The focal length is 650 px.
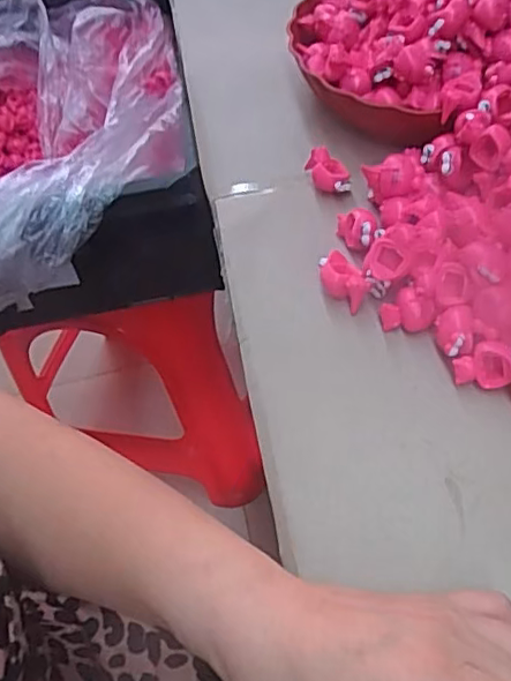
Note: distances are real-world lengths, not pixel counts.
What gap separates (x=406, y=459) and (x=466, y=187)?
0.187 m

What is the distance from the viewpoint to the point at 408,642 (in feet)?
0.702

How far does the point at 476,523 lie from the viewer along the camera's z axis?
295mm

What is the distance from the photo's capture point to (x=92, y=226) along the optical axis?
633 mm

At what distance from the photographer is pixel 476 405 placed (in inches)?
13.23

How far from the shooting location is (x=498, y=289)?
0.331m

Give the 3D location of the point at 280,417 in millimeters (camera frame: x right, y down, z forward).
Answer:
(14, 41, 348)

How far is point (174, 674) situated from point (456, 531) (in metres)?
0.212

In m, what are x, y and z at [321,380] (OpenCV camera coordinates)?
(0.037, 0.022, 0.359)

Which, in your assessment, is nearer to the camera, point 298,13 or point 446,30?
point 446,30

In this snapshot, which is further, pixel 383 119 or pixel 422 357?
pixel 383 119

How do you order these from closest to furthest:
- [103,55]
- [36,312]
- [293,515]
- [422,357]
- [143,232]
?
[293,515]
[422,357]
[143,232]
[36,312]
[103,55]

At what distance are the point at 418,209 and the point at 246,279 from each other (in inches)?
4.57

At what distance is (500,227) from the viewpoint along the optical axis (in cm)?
35.6

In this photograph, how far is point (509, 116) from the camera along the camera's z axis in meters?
0.392

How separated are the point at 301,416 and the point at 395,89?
0.816ft

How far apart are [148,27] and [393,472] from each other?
88.4 centimetres

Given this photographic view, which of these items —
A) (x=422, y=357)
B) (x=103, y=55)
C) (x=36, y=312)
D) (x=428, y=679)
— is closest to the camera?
(x=428, y=679)

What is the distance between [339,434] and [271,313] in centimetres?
9.3

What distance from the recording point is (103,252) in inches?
28.00

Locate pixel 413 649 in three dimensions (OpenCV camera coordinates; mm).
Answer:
(53, 102, 211)

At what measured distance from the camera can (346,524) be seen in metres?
0.304

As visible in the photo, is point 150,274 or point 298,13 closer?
point 298,13
